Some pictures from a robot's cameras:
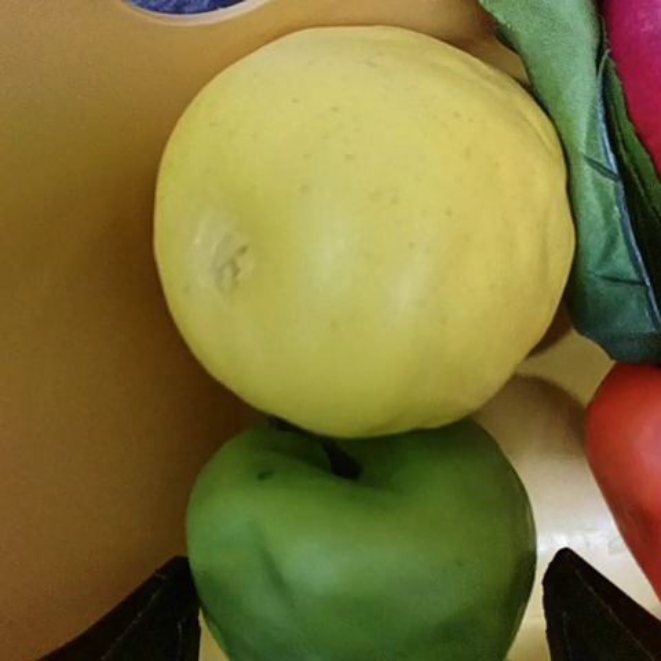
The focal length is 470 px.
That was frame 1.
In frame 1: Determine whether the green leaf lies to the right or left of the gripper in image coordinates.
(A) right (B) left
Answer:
A
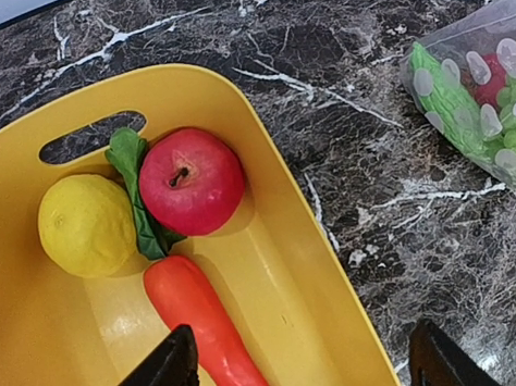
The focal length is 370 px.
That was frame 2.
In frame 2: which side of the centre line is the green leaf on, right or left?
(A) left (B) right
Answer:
A
